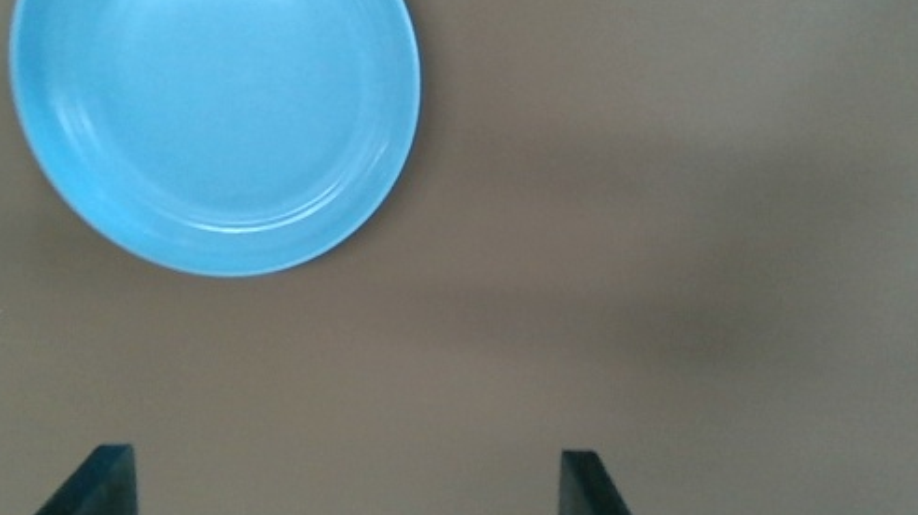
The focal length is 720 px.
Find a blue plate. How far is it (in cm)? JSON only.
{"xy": [217, 51], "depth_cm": 36.9}
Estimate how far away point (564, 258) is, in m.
0.399
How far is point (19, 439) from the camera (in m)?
0.435
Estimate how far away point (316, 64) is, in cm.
37.0
